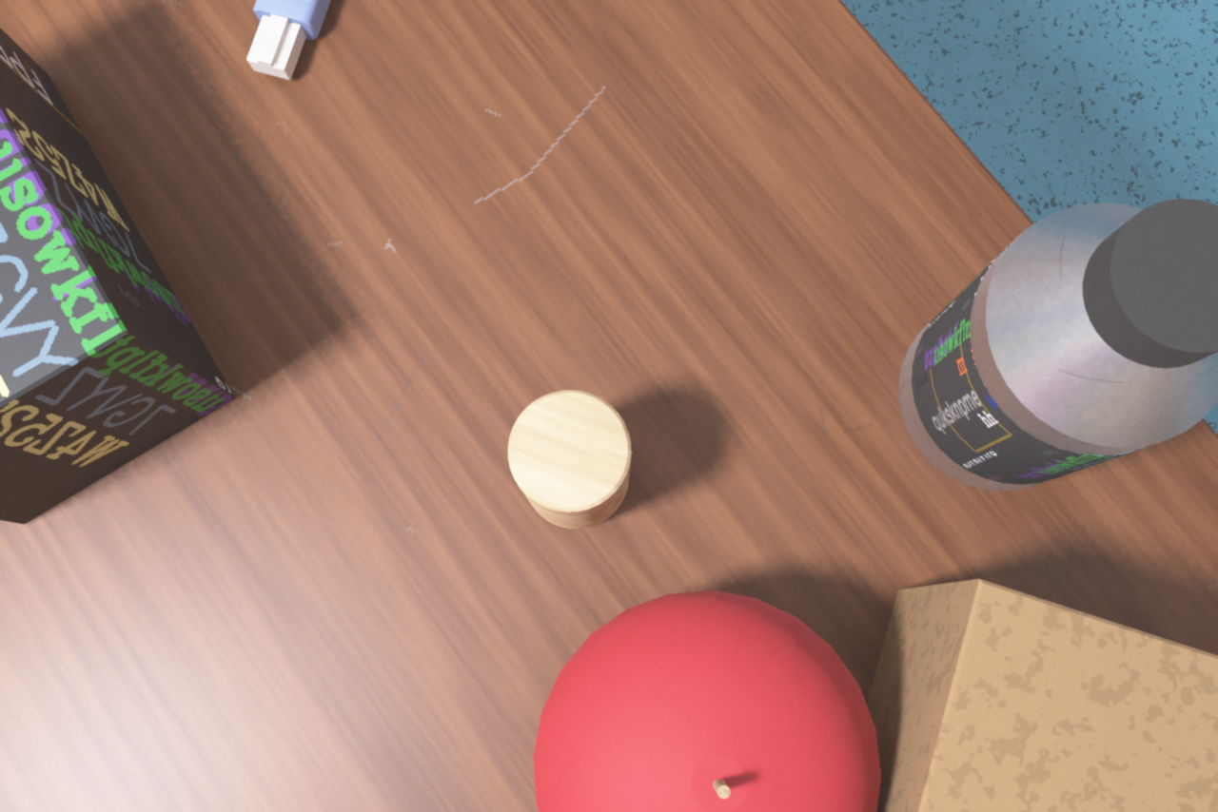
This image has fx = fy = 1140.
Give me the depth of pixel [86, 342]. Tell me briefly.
25.1cm.
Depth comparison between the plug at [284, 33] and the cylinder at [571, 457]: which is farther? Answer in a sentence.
The plug is further.
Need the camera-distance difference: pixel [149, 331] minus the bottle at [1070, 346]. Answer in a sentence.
It's 4.2cm deeper.
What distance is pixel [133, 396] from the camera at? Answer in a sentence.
The camera is 28.3cm from pixel [133, 396].
